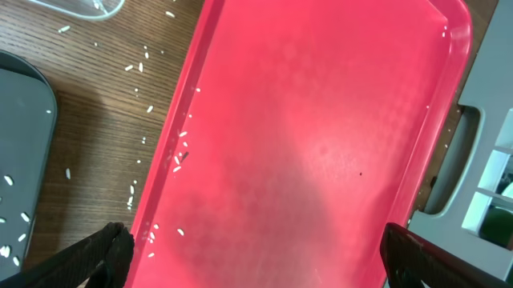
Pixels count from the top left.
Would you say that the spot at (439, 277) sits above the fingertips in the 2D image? No.
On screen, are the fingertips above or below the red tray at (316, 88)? Below.
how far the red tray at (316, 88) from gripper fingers 175 millimetres.
